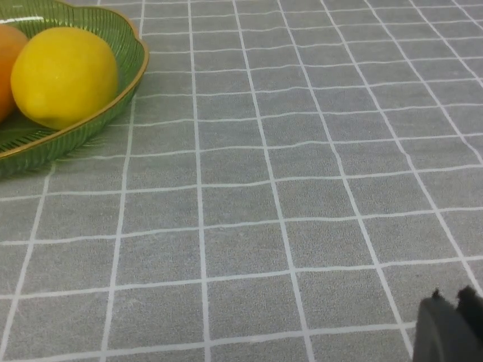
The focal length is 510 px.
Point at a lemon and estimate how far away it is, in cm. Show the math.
Pixel: (64, 74)
Endpoints: (14, 99), (112, 50)
Size in the image = √((112 - 14)² + (99 - 50)²) = 110 px
Actual size ≈ 7.6 cm
Depth = focal length × actual size / size in the image = 510 × 7.6 / 110 = 35.2 cm
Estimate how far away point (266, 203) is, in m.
0.319
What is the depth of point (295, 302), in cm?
26.3
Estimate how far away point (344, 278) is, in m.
0.275
